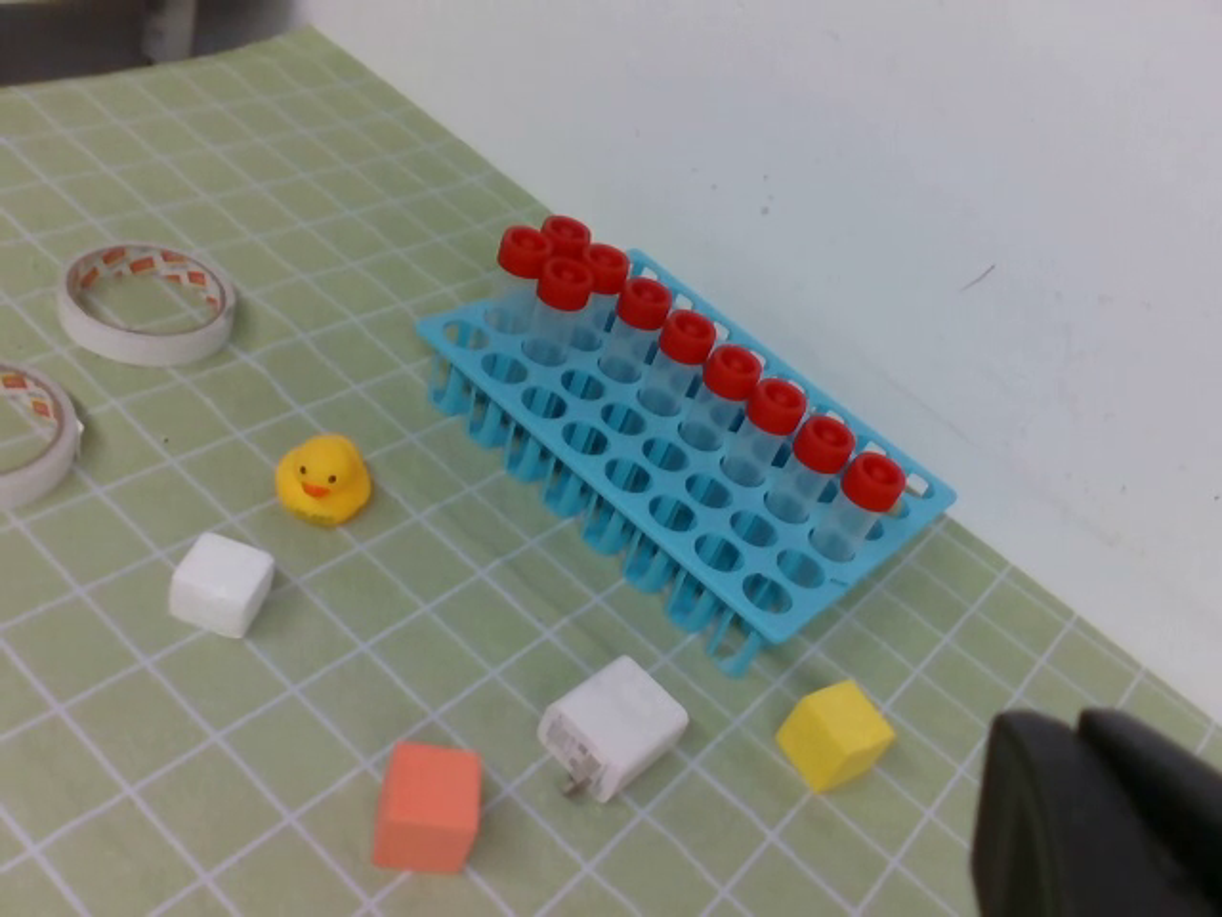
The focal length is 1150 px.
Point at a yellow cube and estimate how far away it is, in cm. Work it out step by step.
Location: (835, 734)
Opposite edges: (795, 767), (871, 704)
Size in the image = √((871 − 795)² + (767 − 704)²) = 99 px
Actual size ≈ 4.8 cm
Depth = focal length × actual size ÷ size in the image = 1150 × 4.8 ÷ 99 = 55.8 cm
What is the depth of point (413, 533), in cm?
60.8
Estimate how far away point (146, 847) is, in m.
0.45
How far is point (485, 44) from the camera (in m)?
0.90
